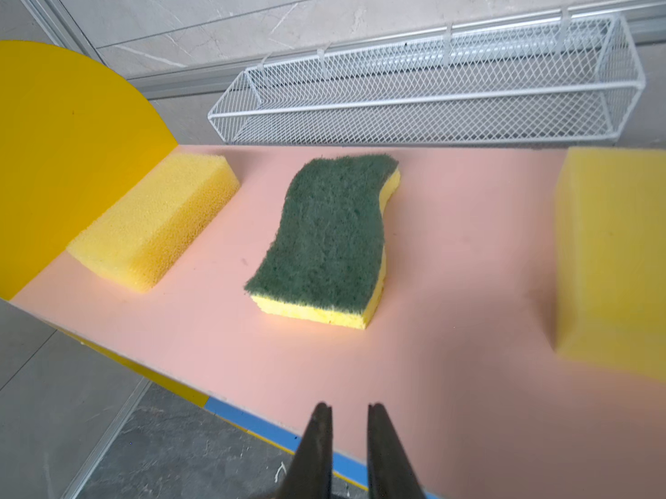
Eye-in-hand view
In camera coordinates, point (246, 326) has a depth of 17.7 cm.
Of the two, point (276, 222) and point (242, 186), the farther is point (242, 186).
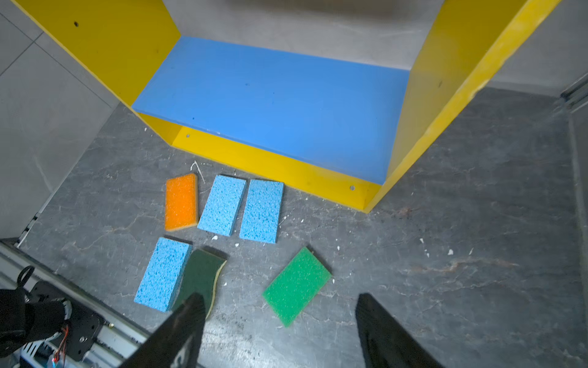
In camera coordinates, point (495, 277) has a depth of 34.5 cm.
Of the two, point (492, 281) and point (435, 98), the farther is point (492, 281).
